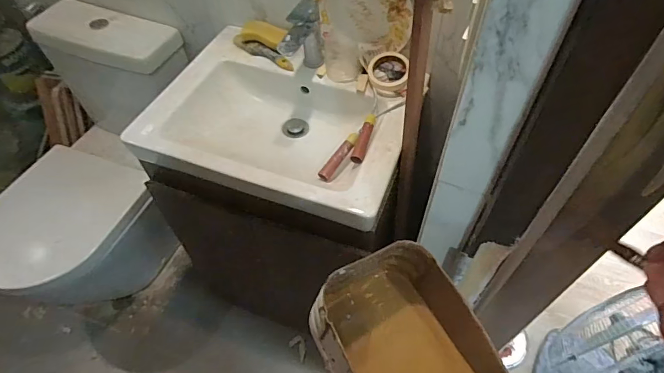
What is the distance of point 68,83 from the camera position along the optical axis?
57.53 inches

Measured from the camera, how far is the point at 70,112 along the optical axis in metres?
1.487

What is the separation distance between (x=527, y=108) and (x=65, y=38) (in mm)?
1291

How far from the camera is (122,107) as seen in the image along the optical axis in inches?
61.96

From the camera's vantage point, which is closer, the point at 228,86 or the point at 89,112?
the point at 228,86

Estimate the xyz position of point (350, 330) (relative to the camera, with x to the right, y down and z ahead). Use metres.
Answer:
(0.020, 0.133, 0.400)

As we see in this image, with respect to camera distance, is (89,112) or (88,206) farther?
(88,206)

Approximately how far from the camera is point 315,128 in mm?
1035

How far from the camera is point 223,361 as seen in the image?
5.138 feet

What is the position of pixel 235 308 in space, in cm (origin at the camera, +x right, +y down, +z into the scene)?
(-33.8, 43.5, 158.1)

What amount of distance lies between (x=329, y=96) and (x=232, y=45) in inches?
12.17

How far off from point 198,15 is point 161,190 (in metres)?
0.503

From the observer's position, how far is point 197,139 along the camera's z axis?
939 mm

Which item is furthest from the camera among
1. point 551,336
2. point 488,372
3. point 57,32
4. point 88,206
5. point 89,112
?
point 88,206

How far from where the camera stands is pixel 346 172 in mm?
870

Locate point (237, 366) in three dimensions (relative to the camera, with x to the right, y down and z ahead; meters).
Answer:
(-0.330, 0.638, 1.574)

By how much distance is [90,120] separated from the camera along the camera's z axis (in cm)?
153.9

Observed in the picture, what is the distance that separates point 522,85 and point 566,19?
0.057 m

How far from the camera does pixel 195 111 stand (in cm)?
97.9

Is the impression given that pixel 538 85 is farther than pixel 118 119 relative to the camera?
No

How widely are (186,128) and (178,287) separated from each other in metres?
0.828

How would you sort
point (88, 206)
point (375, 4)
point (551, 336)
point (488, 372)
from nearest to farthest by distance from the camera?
point (488, 372) < point (375, 4) < point (551, 336) < point (88, 206)

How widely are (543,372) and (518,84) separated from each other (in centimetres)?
135.5
